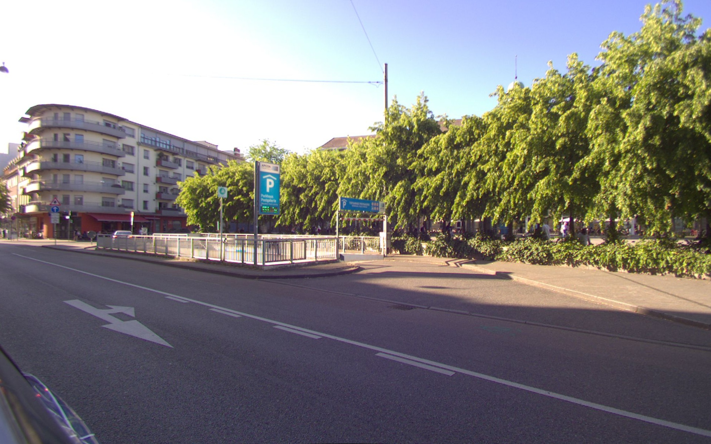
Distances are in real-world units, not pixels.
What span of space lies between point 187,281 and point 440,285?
761 centimetres

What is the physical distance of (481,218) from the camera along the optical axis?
17792 millimetres

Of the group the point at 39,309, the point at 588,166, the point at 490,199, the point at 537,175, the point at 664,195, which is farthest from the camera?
the point at 490,199

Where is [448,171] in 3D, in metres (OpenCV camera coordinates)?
(4.55, -2.19, 17.06)

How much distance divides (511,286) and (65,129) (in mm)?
60946

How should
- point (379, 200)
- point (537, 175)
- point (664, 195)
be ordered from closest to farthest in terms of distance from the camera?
1. point (664, 195)
2. point (537, 175)
3. point (379, 200)

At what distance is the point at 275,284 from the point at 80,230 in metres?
54.7

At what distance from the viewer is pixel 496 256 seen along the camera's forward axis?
16.1 m

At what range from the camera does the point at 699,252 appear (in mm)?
10563

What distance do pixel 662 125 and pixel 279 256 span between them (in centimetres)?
1253

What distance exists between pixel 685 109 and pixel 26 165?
273 feet

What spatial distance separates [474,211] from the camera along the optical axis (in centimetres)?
1624

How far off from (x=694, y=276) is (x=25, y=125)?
79509 mm

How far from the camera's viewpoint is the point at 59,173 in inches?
2024

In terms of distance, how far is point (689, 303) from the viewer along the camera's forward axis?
7.41 m

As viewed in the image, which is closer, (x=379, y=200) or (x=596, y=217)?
(x=596, y=217)

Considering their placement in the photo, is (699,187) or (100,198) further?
(100,198)

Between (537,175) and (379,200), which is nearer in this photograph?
(537,175)

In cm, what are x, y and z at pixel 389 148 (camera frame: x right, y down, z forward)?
(220, -392, 2053)

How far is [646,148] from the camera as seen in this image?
10.2 metres

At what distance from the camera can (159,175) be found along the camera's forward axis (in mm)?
65747

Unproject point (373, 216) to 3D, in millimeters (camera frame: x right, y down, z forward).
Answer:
(1406, -245, 22262)

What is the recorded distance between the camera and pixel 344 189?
23.9m
